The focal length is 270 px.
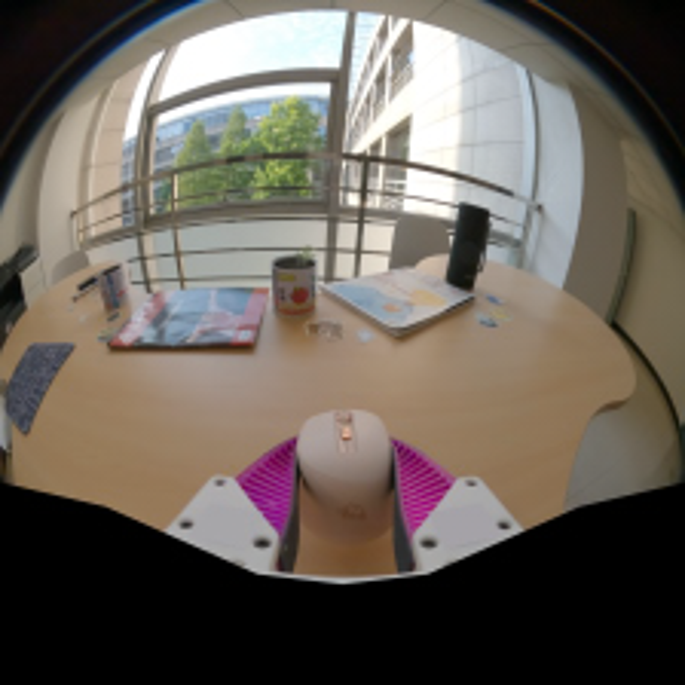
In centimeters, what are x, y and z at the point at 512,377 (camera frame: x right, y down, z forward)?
(25.1, 5.4, 33.8)

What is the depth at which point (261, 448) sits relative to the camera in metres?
0.229

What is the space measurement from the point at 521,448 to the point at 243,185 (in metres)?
1.926

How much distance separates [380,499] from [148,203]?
93.20 inches

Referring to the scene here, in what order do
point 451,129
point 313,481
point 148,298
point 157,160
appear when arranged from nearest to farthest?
point 313,481 < point 148,298 < point 157,160 < point 451,129

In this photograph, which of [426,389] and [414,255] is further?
[414,255]

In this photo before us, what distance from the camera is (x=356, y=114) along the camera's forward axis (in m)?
1.266

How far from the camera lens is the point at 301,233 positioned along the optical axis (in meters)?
1.705

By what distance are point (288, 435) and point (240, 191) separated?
1.800m

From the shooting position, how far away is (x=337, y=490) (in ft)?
0.356

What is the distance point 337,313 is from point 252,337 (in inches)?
6.09

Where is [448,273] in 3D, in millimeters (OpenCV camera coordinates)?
(264, -171, 622)

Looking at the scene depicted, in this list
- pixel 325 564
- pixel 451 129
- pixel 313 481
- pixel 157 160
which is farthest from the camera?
pixel 451 129

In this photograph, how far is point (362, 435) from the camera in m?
0.127

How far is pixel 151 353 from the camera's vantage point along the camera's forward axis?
324 mm

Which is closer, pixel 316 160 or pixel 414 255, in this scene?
pixel 414 255

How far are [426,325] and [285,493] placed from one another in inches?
15.66

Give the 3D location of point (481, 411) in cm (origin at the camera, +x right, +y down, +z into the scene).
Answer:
(16.7, 8.4, 28.4)

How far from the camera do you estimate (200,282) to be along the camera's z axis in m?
1.791

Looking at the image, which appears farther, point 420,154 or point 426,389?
point 420,154

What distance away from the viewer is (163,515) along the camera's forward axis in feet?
0.488

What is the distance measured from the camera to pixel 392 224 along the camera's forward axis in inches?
64.83

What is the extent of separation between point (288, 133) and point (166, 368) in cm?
174.0
